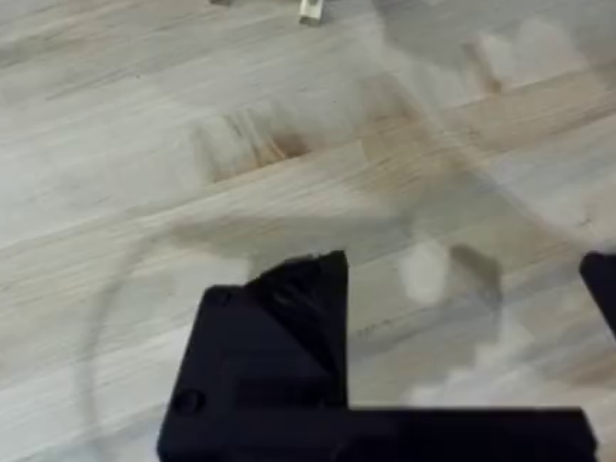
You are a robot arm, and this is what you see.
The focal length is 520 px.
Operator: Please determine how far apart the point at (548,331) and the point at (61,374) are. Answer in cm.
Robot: 35.8 cm
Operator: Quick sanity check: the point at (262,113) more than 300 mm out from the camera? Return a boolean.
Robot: true
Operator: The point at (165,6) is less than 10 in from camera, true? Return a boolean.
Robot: false
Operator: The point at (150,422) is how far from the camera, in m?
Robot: 0.373 m
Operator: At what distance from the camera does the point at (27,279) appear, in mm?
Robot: 373 mm
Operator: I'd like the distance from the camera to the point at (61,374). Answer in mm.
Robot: 371 mm
